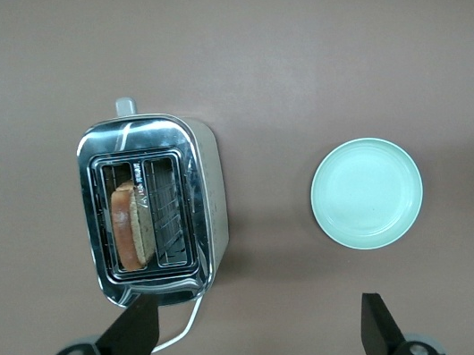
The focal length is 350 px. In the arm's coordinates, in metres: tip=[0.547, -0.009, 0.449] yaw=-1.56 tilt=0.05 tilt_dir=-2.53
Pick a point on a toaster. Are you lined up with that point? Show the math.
Toaster: at (165, 153)
Spot straight below the gripper: (270, 173)
Gap right in the picture ~ -0.126 m
Gap up in the picture ~ 0.051 m
Picture right, in the arm's axes = (cos(yaw), sin(yaw)) = (cos(-1.56), sin(-1.56)) = (0.011, -1.000)
Picture up, in the arm's axes = (-sin(yaw), cos(yaw)) = (1.000, 0.011)
Move = gap right * picture right + gap up * picture up = -0.126 * (0.011, -1.000) + 0.051 * (1.000, 0.011) = (0.050, 0.127) m
New position = tip + move = (0.547, -0.009) + (0.050, 0.127) = (0.597, 0.118) m
Distance to move = sqrt(0.050**2 + 0.127**2) = 0.136 m
Lined up (within 0.02 m)? 0.136 >= 0.02, so no
